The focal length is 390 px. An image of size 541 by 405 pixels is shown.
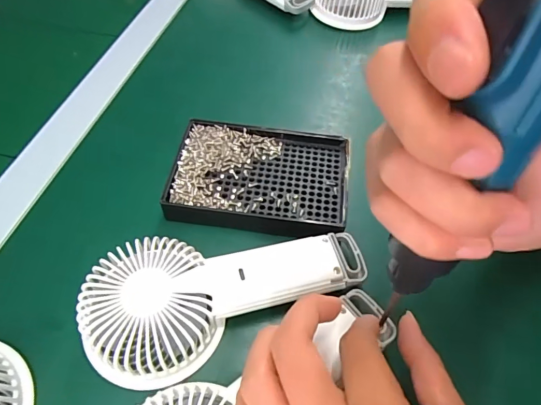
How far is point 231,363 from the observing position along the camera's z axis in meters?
0.250

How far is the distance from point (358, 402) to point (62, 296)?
0.681 feet

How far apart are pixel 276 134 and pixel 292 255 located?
12.0 cm

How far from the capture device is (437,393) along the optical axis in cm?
18.7

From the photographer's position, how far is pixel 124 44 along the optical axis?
16.27 inches

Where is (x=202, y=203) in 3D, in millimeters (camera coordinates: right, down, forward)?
(-51, 1, 293)

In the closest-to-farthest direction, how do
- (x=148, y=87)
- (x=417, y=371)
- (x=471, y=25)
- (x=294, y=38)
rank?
(x=471, y=25) < (x=417, y=371) < (x=148, y=87) < (x=294, y=38)

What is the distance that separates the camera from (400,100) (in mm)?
116

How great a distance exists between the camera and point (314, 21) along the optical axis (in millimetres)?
454

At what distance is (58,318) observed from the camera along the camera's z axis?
0.259m

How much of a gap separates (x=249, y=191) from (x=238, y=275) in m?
0.080

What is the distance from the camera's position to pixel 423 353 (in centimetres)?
20.4

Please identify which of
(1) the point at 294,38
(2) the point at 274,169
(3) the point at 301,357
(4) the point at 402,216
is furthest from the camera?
(1) the point at 294,38

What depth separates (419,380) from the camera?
19.6 cm

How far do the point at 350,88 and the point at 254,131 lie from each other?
0.126 metres

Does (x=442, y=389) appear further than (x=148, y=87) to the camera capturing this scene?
No

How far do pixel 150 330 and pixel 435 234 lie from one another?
164mm

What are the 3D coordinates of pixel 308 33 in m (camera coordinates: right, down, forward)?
(0.044, -0.196, 0.446)

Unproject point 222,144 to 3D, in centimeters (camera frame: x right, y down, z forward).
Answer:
(-4.0, -4.8, 32.2)

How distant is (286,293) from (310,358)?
0.254ft

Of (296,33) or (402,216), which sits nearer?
(402,216)

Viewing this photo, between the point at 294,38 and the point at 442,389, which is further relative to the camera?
the point at 294,38

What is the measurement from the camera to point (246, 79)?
1.303 feet
